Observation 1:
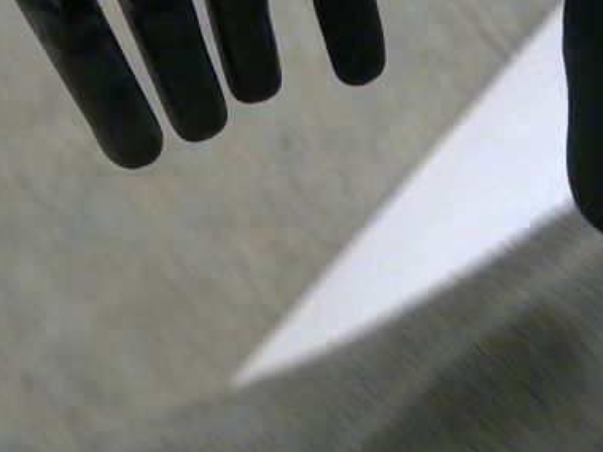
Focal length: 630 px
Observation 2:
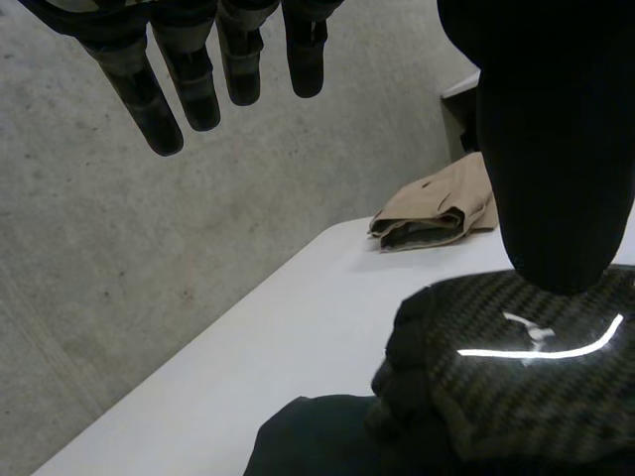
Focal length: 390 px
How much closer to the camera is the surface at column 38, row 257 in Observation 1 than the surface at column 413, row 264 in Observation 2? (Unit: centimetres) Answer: 11.3
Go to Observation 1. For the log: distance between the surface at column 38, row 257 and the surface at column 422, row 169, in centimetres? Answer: 31.3
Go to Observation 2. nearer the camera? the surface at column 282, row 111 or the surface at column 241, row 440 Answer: surface at column 241, row 440
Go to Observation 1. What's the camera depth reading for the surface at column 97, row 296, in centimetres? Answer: 48.9
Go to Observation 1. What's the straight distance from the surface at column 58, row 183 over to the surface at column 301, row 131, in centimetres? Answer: 19.3
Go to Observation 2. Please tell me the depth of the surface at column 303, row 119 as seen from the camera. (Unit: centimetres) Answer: 100.1
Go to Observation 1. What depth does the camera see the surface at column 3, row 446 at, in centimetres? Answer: 48.3
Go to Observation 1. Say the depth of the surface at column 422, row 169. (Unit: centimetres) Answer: 52.8
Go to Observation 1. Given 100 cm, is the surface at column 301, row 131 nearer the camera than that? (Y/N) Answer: Y
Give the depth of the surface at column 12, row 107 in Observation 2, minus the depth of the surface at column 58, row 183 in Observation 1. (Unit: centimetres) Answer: 7.3
